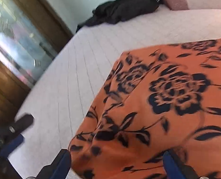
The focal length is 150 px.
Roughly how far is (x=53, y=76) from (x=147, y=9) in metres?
0.464

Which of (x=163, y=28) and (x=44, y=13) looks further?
(x=44, y=13)

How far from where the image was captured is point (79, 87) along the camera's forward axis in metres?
0.374

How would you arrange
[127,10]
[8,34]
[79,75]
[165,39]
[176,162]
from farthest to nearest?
[8,34] → [127,10] → [79,75] → [165,39] → [176,162]

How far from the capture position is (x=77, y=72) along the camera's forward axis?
447 millimetres

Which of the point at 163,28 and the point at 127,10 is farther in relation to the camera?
the point at 127,10

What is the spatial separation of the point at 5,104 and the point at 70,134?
2.730ft

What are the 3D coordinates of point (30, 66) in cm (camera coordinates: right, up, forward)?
(-58.2, 18.6, 95.4)

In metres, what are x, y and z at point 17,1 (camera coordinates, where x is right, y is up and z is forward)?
(-0.691, 0.692, 0.790)

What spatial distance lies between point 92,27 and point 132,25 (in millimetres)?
253

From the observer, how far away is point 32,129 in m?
0.370

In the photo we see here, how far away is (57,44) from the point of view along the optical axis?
1117mm

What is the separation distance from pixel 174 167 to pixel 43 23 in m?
1.224

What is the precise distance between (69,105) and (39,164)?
6.12 inches

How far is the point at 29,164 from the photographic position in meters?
0.287

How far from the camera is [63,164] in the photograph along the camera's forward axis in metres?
0.093

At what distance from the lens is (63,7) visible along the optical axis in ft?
3.534

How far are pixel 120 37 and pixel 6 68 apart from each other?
809 millimetres

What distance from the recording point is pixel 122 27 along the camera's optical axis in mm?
527

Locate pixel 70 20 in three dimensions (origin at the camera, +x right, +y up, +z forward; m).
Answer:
(-0.352, 0.623, 1.179)

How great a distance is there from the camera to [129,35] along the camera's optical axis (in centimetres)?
45.3

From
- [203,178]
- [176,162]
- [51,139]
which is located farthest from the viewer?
[51,139]

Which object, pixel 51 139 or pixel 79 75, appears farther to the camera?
pixel 79 75
